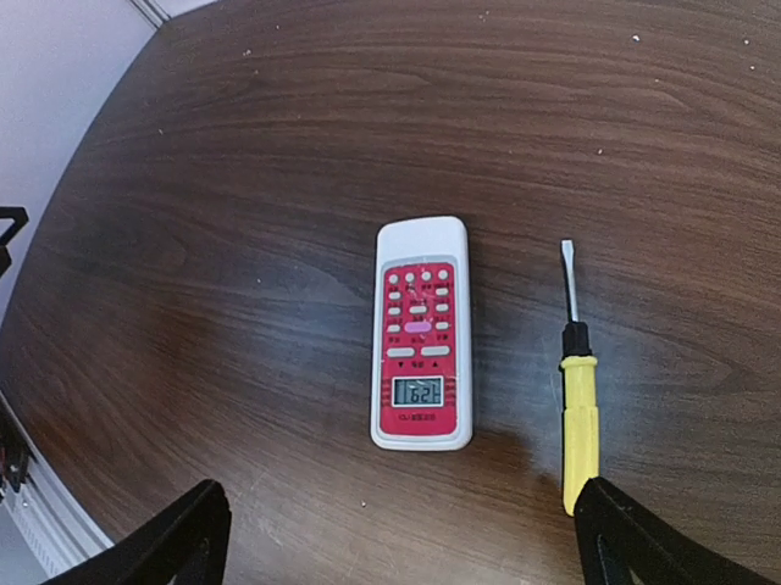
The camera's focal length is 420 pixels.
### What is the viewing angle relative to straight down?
27 deg

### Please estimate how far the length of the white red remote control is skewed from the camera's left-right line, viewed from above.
88 deg

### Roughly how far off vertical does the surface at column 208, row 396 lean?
90 deg

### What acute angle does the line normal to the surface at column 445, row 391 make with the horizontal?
87 deg

